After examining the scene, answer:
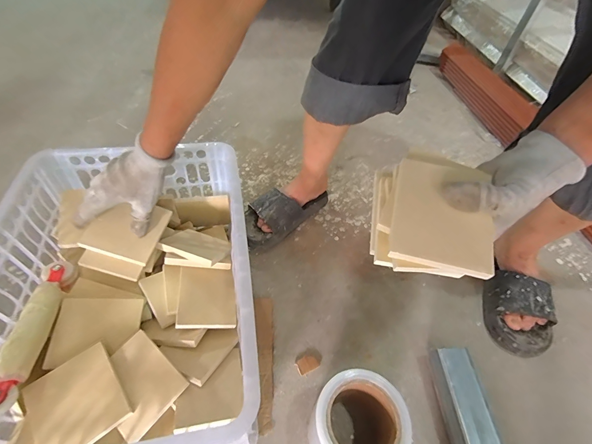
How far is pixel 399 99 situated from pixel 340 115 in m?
0.114

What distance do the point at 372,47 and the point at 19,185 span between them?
524mm

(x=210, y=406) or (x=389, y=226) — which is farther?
(x=210, y=406)

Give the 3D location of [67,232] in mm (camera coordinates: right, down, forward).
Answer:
(-342, 16, 454)

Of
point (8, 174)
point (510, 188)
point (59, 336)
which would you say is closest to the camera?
point (510, 188)

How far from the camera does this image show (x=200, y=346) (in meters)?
0.411

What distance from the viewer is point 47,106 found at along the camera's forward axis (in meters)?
0.998

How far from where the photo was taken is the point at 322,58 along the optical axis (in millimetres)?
451

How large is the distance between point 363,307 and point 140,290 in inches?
14.91

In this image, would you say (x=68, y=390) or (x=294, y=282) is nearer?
(x=68, y=390)

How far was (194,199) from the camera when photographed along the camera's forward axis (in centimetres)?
57.0

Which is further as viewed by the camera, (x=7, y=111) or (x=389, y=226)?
(x=7, y=111)

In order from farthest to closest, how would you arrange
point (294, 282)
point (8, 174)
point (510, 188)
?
point (8, 174), point (294, 282), point (510, 188)

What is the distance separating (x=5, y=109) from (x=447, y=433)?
4.701 feet

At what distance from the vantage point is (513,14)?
128.2 centimetres

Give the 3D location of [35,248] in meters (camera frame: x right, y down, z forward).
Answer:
(-0.379, 0.039, 0.442)

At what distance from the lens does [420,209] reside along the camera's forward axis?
263mm

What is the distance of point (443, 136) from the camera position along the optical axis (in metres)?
1.019

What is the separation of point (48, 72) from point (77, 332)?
123.8 cm

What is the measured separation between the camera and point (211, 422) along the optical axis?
340 mm

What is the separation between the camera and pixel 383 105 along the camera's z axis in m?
0.501

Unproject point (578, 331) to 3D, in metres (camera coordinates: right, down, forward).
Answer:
(0.509, 0.198, 0.547)

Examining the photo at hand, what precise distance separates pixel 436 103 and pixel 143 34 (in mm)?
1355
